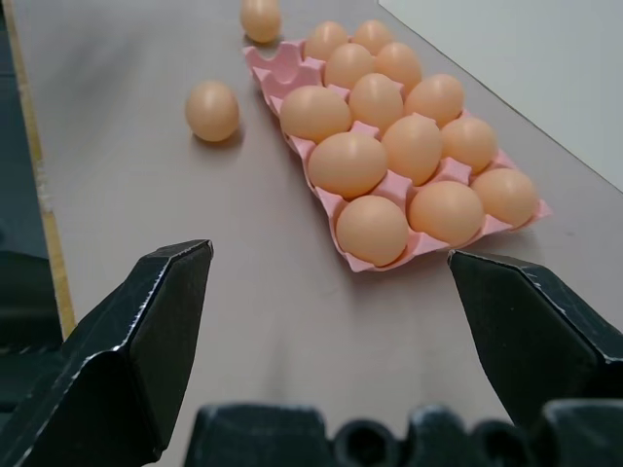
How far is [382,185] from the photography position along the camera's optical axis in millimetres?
229

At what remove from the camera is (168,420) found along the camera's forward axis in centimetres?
6.8

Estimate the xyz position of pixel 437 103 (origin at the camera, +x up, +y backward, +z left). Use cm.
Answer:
(9.4, -27.5, -9.5)

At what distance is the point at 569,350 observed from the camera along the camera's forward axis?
0.061m

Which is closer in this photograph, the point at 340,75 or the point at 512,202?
the point at 512,202

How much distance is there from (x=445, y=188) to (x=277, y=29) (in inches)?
10.26

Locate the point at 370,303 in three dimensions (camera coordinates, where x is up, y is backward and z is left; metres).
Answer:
(-0.039, -0.212, -0.035)

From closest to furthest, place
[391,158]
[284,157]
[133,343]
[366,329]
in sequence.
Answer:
[133,343] < [366,329] < [391,158] < [284,157]

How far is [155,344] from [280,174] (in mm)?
221

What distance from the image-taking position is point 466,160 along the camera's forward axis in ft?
0.808

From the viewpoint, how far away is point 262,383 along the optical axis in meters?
0.180

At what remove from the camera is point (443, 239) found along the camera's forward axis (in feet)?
0.693

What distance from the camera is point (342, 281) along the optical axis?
0.221 metres

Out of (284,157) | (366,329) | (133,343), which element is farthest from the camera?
(284,157)

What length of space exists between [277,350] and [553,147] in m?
0.291

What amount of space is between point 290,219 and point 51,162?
17.5 cm

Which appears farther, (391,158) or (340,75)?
(340,75)

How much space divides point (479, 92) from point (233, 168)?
0.257 m

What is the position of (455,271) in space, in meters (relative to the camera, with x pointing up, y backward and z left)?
(-0.010, -0.102, -0.040)

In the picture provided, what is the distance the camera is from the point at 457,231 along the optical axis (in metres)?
0.208

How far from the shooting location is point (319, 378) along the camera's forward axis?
18.3 centimetres

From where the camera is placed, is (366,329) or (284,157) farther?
(284,157)

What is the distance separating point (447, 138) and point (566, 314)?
0.209 meters
